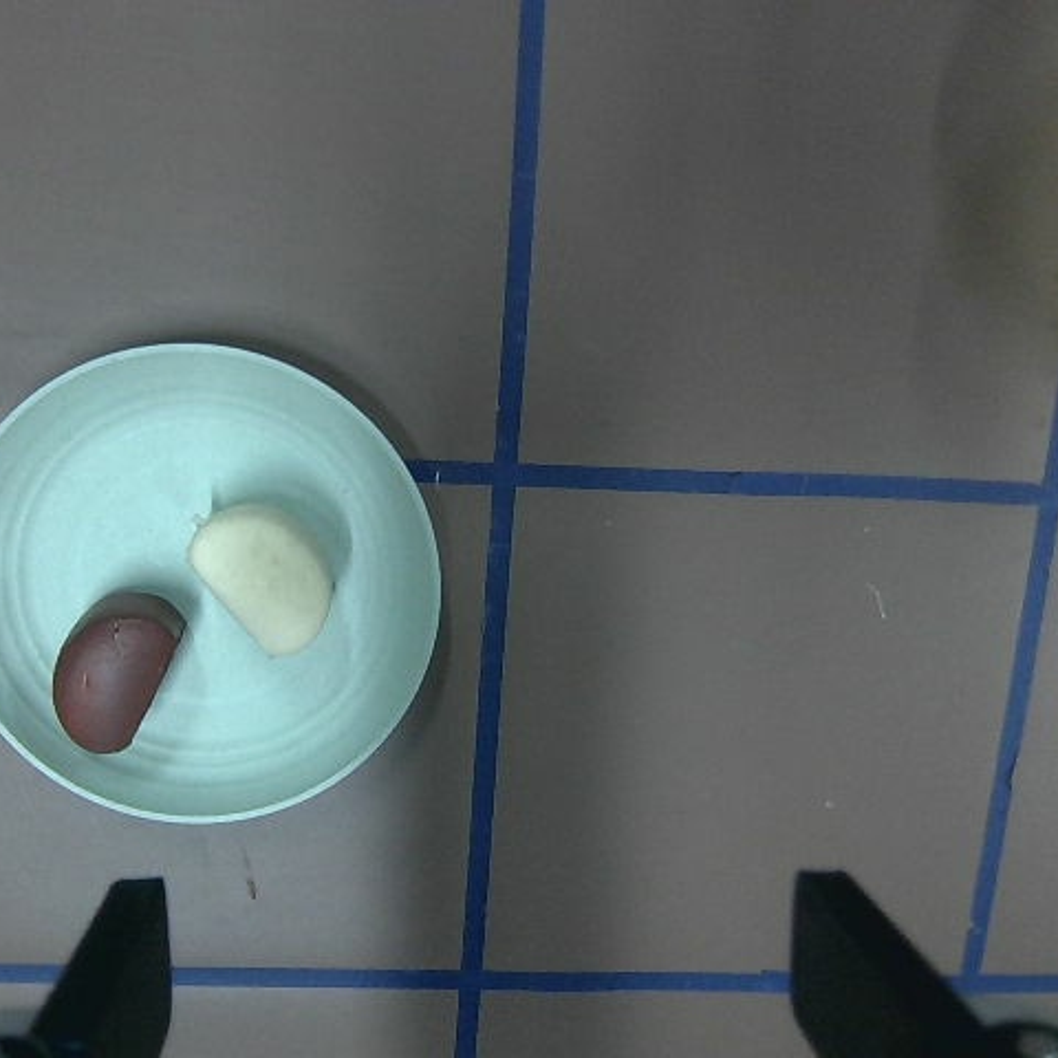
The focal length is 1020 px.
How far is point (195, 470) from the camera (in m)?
0.43
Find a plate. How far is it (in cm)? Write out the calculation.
Location: (87, 494)
Edge pixels: (191, 344), (191, 821)
Size in pixels = 821 - 344 = 477 px
Physical size: about 19.9 cm
Distance from the camera = focal length * physical size / size in pixels = 1020 * 19.9 / 477 = 42.6 cm
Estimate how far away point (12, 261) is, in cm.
41.1
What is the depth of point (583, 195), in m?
0.42
